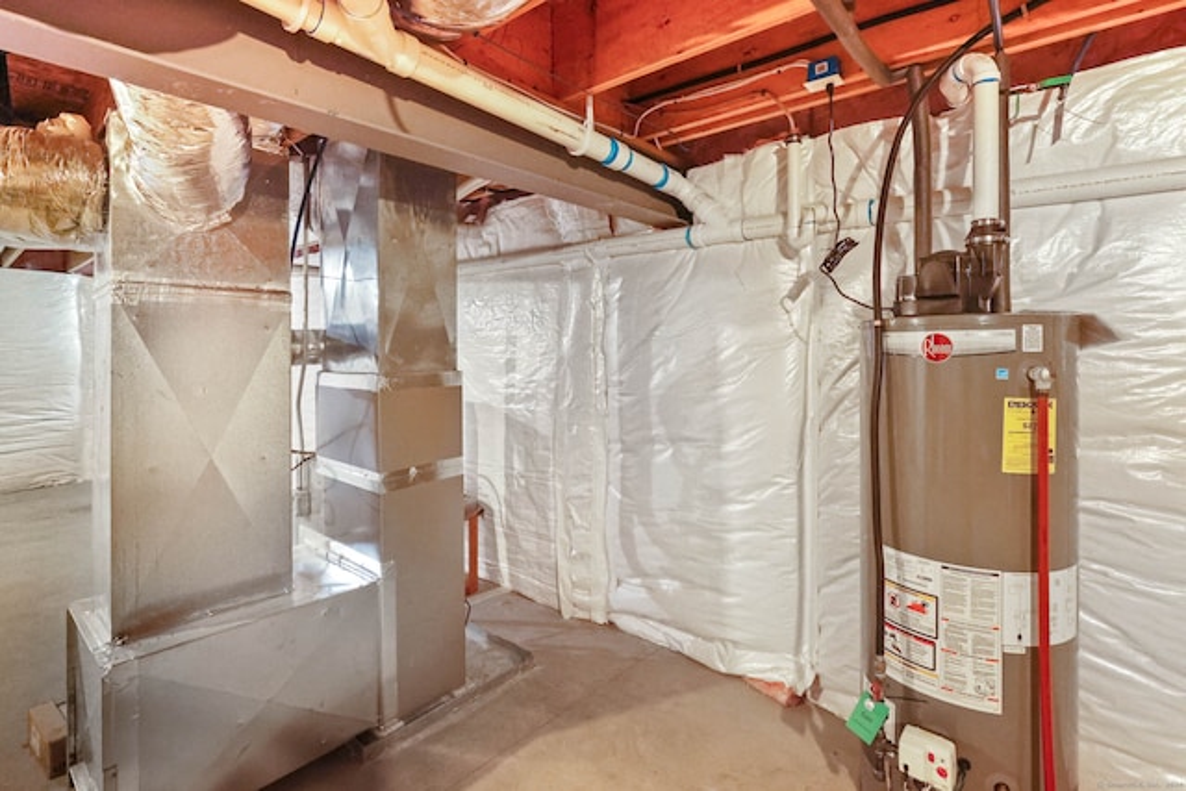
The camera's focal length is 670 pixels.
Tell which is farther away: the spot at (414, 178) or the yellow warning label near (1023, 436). spot at (414, 178)
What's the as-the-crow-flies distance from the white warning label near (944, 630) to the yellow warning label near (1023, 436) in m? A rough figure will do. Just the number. 0.5
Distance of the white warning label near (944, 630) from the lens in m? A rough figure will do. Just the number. 1.7
